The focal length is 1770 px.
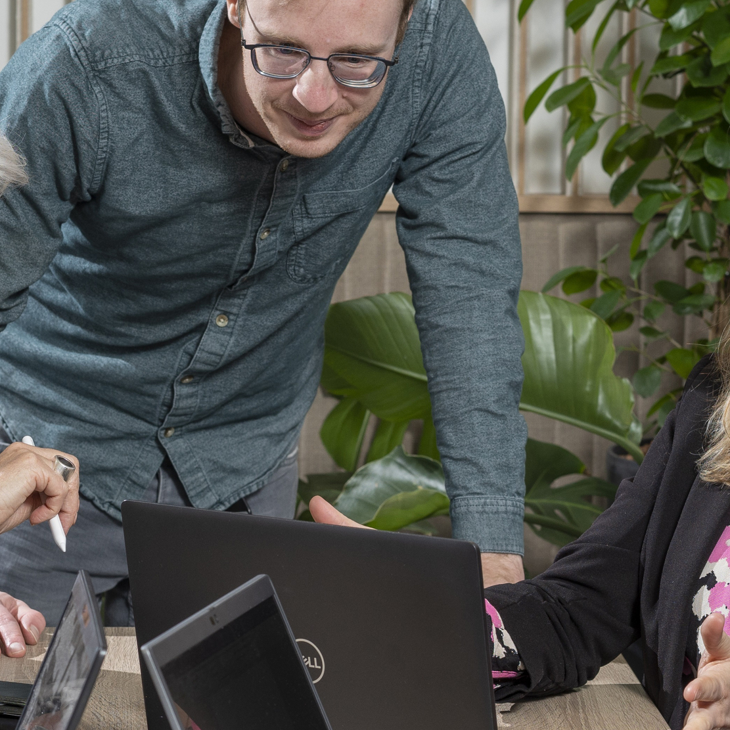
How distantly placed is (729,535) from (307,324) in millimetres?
736

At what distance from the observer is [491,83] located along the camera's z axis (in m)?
2.42

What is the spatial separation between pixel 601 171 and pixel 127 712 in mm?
2413

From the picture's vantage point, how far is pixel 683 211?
11.8ft

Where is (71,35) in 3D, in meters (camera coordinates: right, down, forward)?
(-0.36, -0.41, 2.17)

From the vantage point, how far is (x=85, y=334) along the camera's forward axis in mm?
2372

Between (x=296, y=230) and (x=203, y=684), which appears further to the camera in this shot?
(x=296, y=230)

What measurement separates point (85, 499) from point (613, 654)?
0.74 metres

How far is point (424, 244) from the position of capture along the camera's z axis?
2379mm

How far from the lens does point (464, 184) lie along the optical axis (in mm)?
2379

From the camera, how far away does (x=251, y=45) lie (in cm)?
195

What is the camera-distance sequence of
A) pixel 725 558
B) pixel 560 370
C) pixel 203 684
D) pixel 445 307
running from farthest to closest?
pixel 560 370, pixel 445 307, pixel 725 558, pixel 203 684

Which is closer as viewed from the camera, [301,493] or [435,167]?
[435,167]

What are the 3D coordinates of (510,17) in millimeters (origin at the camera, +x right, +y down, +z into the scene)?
(322, -773, 3954)

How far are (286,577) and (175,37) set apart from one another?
3.08 ft

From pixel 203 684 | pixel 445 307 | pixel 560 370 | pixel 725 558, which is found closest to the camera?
pixel 203 684

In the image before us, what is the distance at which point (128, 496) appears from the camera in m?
2.41

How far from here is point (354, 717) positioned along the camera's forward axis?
1489 mm

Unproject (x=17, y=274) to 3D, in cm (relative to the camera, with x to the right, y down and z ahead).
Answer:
(-43, -11, 218)

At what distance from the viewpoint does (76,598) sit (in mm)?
1287

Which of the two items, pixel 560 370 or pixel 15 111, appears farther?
pixel 560 370

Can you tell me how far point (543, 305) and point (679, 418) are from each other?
1.31 metres

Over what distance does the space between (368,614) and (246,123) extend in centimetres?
90
